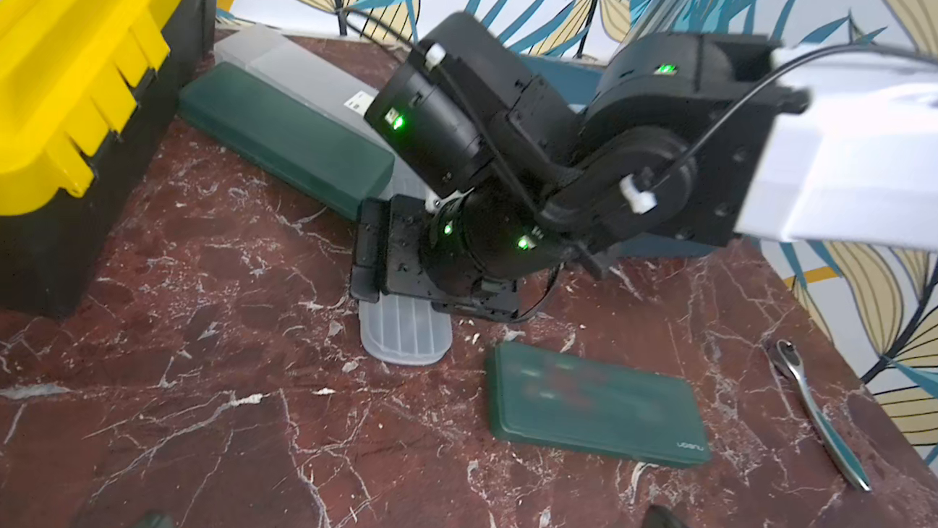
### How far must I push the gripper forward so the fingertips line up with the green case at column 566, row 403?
240 mm

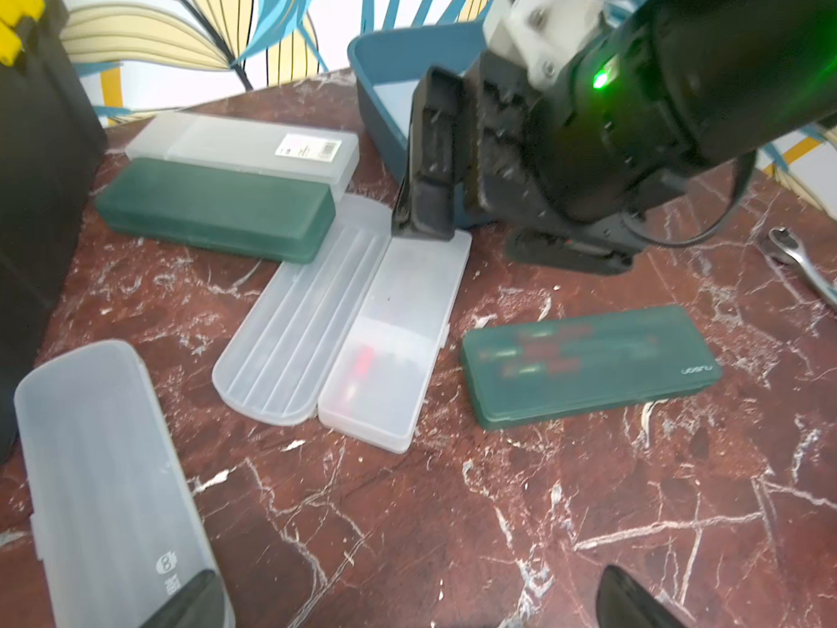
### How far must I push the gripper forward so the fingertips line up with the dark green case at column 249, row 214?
286 mm

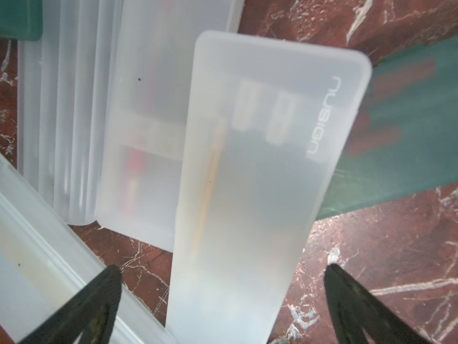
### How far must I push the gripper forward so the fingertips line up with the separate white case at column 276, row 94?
25 mm

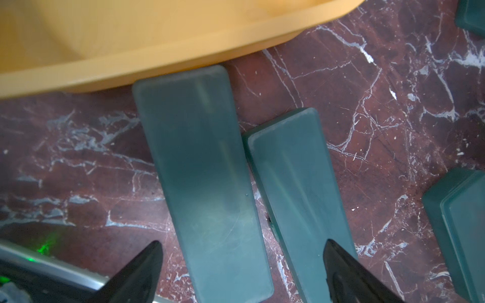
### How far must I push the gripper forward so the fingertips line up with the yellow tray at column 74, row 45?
82 mm

